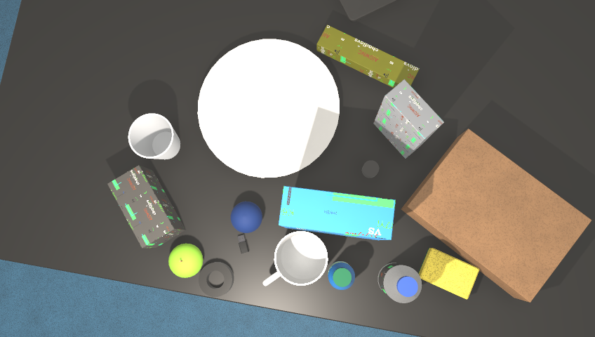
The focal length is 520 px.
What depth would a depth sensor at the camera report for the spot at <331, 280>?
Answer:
0.866 m.
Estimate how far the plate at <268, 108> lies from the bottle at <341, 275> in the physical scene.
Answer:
0.344 m.
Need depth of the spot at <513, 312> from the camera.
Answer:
0.920 m.
